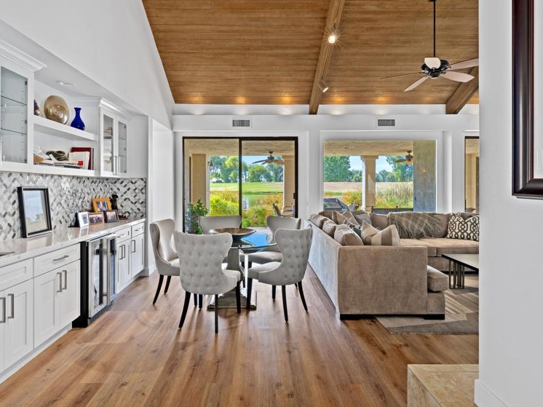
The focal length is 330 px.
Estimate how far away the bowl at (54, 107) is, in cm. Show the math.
Endpoints: (56, 95), (56, 122)
Actual span ~ 30.0 cm
Span in the image = 122 - 95 = 27 px
Depth = focal length * actual span / span in the image = 330 * 30.0 / 27 = 366.7 cm
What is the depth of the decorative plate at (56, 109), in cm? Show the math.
Endpoints: (56, 95), (56, 122)
Actual span ~ 30.0 cm
Span in the image = 122 - 95 = 27 px
Depth = focal length * actual span / span in the image = 330 * 30.0 / 27 = 366.7 cm
